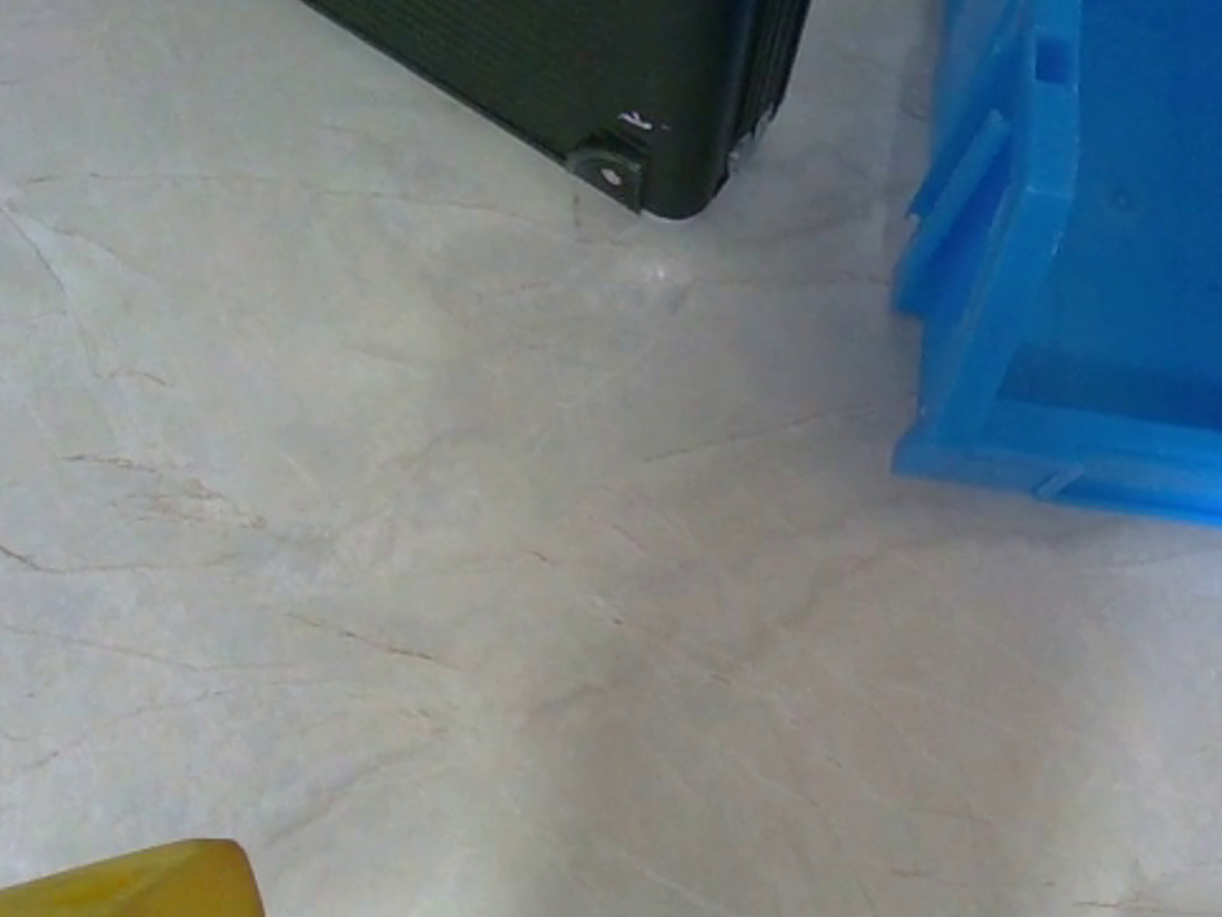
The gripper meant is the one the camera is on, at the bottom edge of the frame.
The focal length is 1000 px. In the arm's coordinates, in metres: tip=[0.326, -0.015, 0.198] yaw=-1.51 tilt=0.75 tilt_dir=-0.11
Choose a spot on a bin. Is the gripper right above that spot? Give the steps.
Bin: pixel (1218, 238)
Where the gripper would land: (647, 836)
Error right in the image ≈ 0.186 m
Error up in the image ≈ 0.188 m
Image right, in the arm's axes = (cos(yaw), sin(yaw)) = (cos(-1.51), sin(-1.51)) = (0.061, -0.998)
Image up, in the arm's axes = (-sin(yaw), cos(yaw)) = (0.998, 0.061)
Move = error right × image right + error up × image up = 0.186 × (0.061, -0.998) + 0.188 × (0.998, 0.061) = (0.199, -0.174) m
Target = tip + move = (0.326, -0.015) + (0.199, -0.174) = (0.525, -0.189) m
Distance to move = √(0.199² + (-0.174)²) = 0.264 m
Lined up (within 0.02 m)? 0.264 ≥ 0.02, so no
